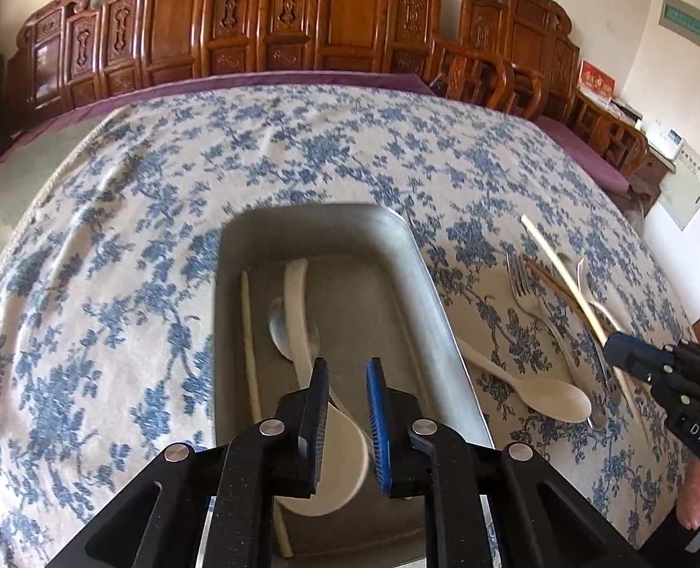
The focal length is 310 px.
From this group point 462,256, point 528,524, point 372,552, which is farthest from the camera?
point 462,256

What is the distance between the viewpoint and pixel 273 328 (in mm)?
196

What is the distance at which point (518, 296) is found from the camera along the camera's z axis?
9.87 inches

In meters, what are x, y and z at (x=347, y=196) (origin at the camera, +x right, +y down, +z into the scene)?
(-0.003, -0.088, 0.305)

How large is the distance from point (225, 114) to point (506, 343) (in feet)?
1.608

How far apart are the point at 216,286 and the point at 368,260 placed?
0.125 meters

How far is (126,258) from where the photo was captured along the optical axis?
225 millimetres

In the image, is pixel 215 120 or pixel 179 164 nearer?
pixel 179 164

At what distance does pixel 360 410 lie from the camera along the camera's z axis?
178mm

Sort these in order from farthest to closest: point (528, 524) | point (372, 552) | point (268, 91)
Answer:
point (268, 91) > point (372, 552) > point (528, 524)

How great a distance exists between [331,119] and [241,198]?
0.228m

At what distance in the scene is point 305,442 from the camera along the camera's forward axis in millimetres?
75

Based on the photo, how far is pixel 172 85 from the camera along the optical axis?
2.797 feet

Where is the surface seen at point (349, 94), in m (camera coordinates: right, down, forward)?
(0.000, -0.357, 0.512)

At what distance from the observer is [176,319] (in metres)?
0.199

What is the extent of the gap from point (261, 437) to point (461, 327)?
0.612ft

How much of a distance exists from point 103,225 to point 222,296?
213mm

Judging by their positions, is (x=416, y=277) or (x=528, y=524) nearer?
(x=528, y=524)

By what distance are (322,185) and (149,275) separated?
18.9 centimetres

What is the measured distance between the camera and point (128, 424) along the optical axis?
14.7cm

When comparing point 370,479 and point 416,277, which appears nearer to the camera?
point 370,479

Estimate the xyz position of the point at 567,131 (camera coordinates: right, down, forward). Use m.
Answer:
(0.978, -0.691, 1.032)

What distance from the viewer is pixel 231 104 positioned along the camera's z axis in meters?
0.438
